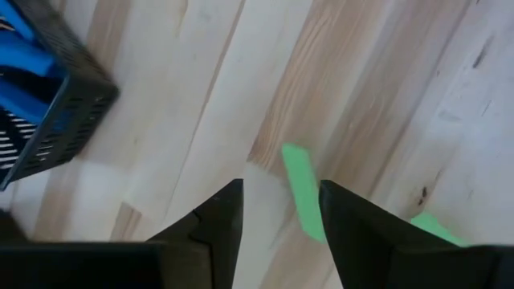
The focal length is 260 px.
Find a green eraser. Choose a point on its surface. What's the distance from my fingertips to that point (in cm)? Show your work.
Where the fingertips would meet: pixel (282, 189), depth ≈ 10.9 cm
Green eraser: pixel (302, 181), depth ≈ 16.2 cm
Forward = object depth - fingertip depth = 16.2 - 10.9 = 5.3 cm
Right of the fingertips ≈ 1.8 cm
Down from the fingertips ≈ 0.4 cm
Distance = √(forward² + right² + down²) = √(5.3² + 1.8² + 0.4²) = 5.6 cm
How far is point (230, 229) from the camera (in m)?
0.079
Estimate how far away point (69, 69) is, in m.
0.163
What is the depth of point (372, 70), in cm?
14.8
